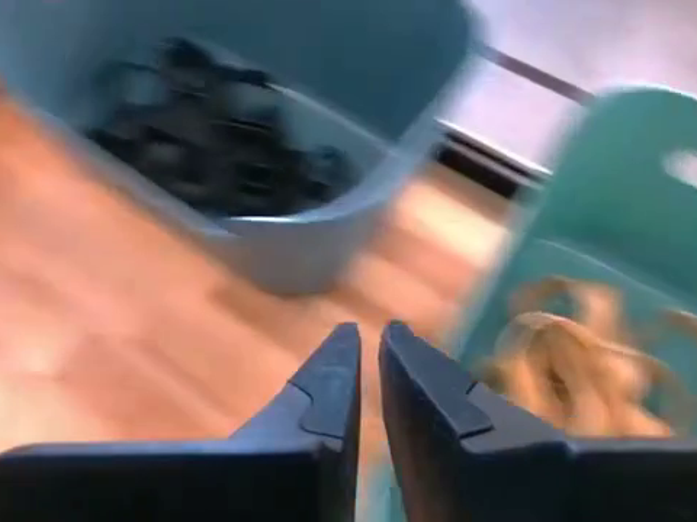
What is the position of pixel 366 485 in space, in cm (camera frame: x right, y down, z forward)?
(0.9, 11.9, 24.9)

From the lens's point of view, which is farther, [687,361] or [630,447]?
[687,361]

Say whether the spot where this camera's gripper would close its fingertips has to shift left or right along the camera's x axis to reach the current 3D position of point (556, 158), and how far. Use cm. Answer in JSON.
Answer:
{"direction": "right", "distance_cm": 10.2}

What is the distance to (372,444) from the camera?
0.855 ft

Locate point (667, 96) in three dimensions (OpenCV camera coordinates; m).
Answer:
(0.157, -0.081, 0.237)

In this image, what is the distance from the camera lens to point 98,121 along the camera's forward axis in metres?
0.34

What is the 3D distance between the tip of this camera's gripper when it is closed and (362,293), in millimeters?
195

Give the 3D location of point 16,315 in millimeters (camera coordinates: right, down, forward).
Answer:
(-201, 33, 276)

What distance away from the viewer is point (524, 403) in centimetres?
23.3

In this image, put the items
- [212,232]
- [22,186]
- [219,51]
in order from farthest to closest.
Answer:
[219,51], [22,186], [212,232]

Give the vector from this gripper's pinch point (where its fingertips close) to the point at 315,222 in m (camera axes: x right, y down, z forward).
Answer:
(-0.019, -0.034, 0.078)

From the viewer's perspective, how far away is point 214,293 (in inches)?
11.60

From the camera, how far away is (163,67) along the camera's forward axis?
32.0 cm

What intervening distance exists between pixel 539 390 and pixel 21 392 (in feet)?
0.91

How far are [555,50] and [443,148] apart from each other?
1.73 metres

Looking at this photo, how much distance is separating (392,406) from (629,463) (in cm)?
5.7

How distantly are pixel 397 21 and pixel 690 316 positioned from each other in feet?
0.85

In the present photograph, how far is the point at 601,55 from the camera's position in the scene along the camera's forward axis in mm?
1781

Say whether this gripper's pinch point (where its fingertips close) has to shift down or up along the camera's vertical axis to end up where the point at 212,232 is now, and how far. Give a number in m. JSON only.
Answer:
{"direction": "up", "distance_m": 0.032}

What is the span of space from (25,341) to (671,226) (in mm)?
389

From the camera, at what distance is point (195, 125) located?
309 mm

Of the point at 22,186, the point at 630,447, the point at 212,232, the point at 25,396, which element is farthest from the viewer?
the point at 22,186

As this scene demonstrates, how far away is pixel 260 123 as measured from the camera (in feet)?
1.02

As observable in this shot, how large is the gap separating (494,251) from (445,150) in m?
0.08

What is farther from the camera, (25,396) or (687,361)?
(687,361)

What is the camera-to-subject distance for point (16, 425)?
0.25 meters

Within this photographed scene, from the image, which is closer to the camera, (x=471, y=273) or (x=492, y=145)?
(x=471, y=273)
